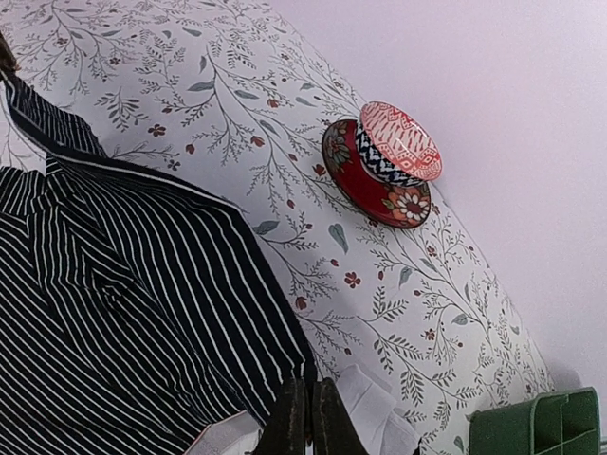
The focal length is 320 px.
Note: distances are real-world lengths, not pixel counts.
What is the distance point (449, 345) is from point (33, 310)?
0.380 m

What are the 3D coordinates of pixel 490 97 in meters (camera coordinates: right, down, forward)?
(0.237, -0.164, 0.344)

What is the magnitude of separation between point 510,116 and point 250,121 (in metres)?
0.320

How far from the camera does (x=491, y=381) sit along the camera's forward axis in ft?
1.037

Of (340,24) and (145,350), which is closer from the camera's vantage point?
(145,350)

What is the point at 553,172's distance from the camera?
0.318m

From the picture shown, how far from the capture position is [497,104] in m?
0.342

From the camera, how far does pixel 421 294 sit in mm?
329

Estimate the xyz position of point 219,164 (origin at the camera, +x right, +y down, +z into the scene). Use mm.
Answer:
(-81, -58, 294)

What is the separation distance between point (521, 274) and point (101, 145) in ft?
1.754

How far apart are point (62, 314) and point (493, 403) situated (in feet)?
1.433

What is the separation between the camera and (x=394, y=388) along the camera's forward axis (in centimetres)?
25.9

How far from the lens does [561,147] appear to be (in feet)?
0.985

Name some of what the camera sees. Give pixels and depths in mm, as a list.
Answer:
- striped cloth (123,313): 189 mm

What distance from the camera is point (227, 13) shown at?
44.7cm

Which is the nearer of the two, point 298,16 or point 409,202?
point 409,202

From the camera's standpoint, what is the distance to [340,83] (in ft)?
1.548

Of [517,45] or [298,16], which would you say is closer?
[517,45]
